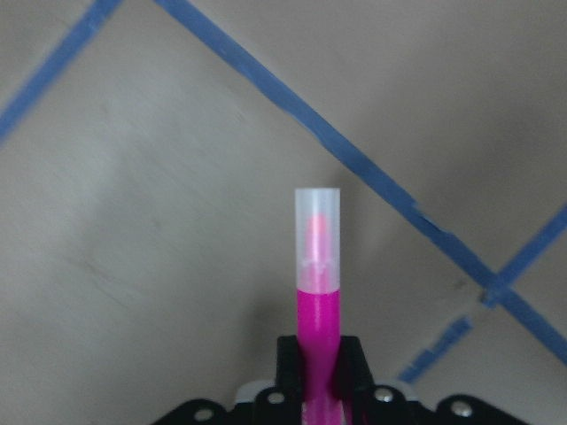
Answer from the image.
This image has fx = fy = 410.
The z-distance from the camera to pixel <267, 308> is 21.3 cm.
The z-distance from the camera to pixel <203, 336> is 21.4 cm.
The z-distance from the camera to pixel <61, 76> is 19.4 cm.
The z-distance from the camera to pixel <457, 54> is 19.9 cm.
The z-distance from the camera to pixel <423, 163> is 20.5 cm.
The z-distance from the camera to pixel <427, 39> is 19.7 cm.
